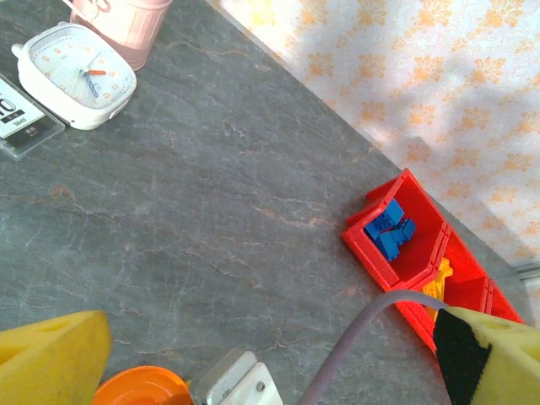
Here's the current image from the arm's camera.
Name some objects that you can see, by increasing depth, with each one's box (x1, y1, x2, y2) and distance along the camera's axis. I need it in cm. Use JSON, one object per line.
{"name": "white metal device", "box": [190, 348, 284, 405], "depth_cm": 19.9}
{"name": "orange bowl", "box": [92, 366, 192, 405], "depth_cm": 27.2}
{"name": "clear plastic case", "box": [0, 73, 65, 160], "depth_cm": 30.7}
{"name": "white alarm clock", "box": [12, 23, 137, 130], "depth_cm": 32.7}
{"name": "pink metal bucket", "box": [62, 0, 172, 70], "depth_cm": 35.4}
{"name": "red plastic bin", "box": [343, 169, 448, 291], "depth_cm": 49.7}
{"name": "blue toy block", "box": [364, 199, 404, 240], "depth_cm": 49.8}
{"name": "blue toy block", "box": [375, 232, 399, 262], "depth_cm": 51.2}
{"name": "yellow plastic toy", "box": [422, 257, 453, 320], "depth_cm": 52.8}
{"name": "blue toy block", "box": [389, 219, 416, 246], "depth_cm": 55.1}
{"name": "red plastic bin", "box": [397, 230, 494, 351], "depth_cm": 56.6}

